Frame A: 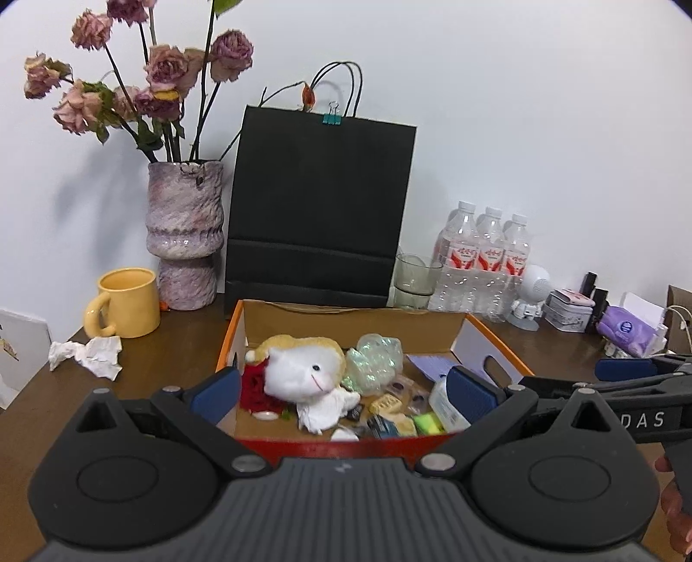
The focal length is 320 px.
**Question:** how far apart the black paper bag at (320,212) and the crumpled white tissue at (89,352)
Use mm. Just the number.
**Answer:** 375

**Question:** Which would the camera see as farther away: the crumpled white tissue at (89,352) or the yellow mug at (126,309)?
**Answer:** yellow mug

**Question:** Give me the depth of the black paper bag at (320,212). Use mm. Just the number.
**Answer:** 455

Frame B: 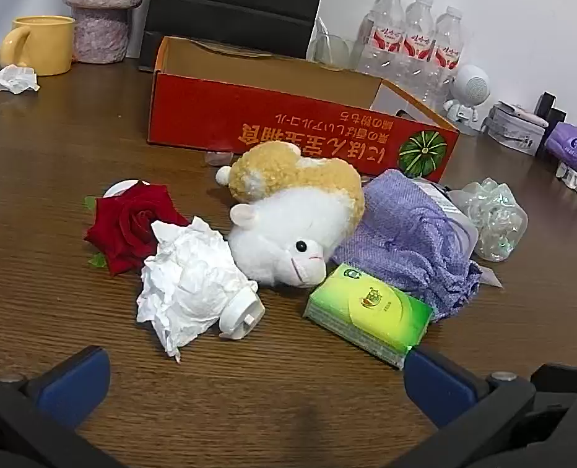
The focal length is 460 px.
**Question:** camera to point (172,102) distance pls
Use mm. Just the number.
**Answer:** 402

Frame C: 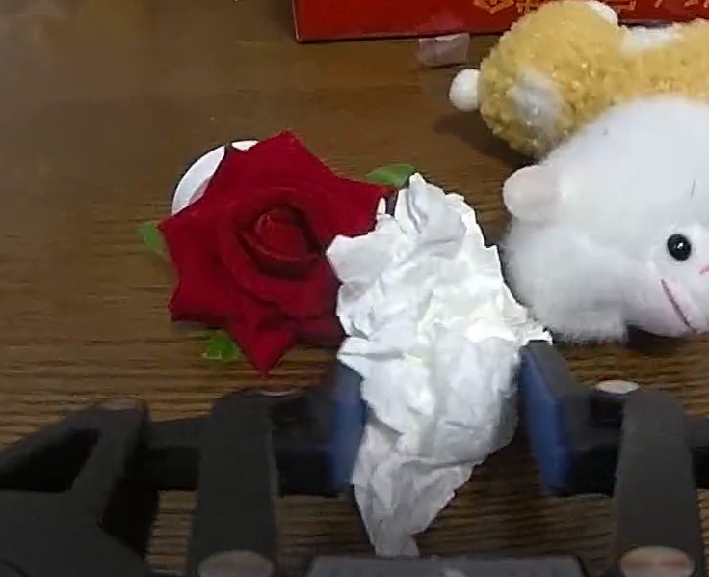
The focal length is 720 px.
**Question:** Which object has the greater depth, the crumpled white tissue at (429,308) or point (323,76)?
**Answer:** point (323,76)

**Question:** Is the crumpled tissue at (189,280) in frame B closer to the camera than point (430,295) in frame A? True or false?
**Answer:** True.

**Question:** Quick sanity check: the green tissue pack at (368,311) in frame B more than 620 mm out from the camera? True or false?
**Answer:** False.

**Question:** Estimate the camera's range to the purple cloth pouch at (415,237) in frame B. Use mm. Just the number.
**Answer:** 306

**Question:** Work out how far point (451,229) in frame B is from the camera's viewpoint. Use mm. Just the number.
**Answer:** 300

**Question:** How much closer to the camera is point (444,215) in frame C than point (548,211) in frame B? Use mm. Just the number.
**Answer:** 428

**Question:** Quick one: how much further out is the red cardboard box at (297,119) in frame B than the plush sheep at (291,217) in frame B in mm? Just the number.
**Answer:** 164

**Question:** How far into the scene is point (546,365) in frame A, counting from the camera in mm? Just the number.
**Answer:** 477

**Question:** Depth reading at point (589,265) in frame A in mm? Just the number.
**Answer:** 656

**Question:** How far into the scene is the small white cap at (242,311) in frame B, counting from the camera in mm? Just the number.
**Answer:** 225

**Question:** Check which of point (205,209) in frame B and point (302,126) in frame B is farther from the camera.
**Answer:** point (302,126) in frame B

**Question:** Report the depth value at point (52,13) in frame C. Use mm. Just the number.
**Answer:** 391

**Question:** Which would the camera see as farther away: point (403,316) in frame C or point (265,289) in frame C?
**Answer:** point (265,289) in frame C

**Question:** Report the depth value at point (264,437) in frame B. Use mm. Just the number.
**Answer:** 190

